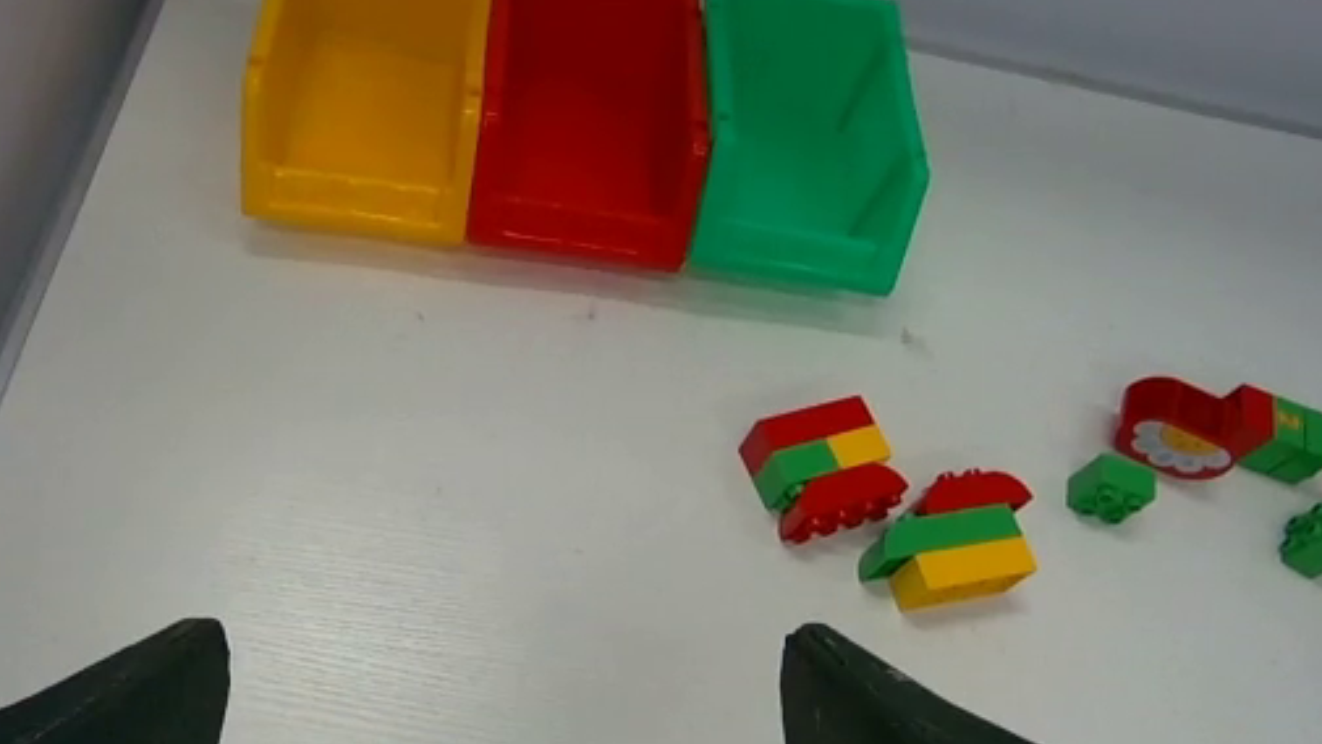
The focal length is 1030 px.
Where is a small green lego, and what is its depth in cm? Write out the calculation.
Location: (1111, 488)
Edge pixels: (1092, 461), (1128, 515)
Apparent span = √((1128 - 1092)² + (515 - 461)²) = 65 px
Actual span ≈ 3.7 cm
Depth = focal length · actual span / apparent span = 1030 · 3.7 / 65 = 58.6 cm
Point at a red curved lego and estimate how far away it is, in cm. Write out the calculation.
Location: (839, 501)
Edge pixels: (781, 519), (903, 482)
Apparent span = √((903 - 781)² + (519 - 482)²) = 127 px
Actual span ≈ 6.6 cm
Depth = focal length · actual span / apparent span = 1030 · 6.6 / 127 = 53.5 cm
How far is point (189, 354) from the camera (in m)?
0.532
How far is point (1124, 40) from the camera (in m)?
0.724
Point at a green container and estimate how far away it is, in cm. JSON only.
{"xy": [815, 187], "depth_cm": 63.0}
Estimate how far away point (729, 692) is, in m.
0.493
